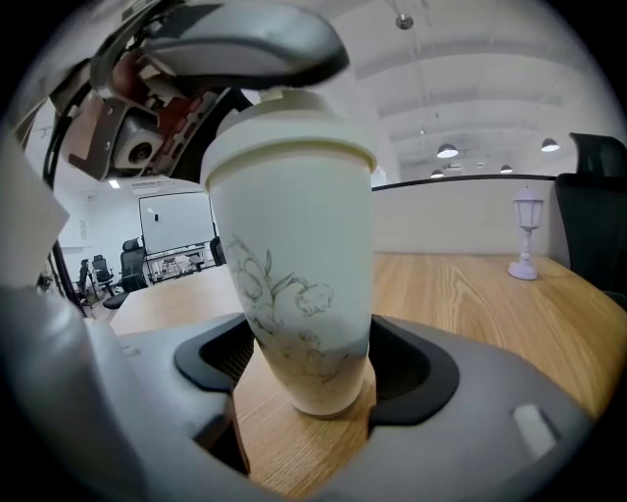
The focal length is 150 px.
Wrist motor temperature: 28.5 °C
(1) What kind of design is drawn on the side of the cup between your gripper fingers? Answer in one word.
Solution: Floral
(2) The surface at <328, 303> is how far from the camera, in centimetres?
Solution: 6.2
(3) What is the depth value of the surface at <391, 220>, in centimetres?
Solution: 51.0
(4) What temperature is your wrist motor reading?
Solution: 28.5 °C
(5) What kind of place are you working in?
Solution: I am in an office with desks, swivel chairs and a whiteboard.
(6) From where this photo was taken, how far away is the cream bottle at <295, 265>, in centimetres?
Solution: 5.8
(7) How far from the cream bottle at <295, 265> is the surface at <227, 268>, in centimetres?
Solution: 65.5
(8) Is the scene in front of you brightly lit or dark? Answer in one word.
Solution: Bright
